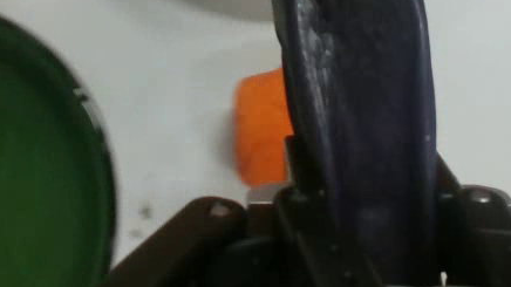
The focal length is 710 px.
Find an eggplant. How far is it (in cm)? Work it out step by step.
Location: (349, 13)
Endpoints: (289, 104), (433, 83)
Apparent size = sqrt((433 - 289)^2 + (104 - 83)^2) = 146 px
Actual size: about 3.0 cm
Distance = focal length * actual size / apparent size = 710 * 3.0 / 146 = 14.6 cm
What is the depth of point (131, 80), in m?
0.382
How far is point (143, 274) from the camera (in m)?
0.110
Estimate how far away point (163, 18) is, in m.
0.387
